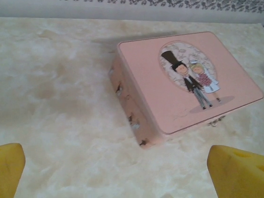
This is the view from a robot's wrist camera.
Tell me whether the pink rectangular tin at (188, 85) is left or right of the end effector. Right
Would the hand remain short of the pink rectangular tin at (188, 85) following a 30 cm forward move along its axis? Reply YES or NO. NO
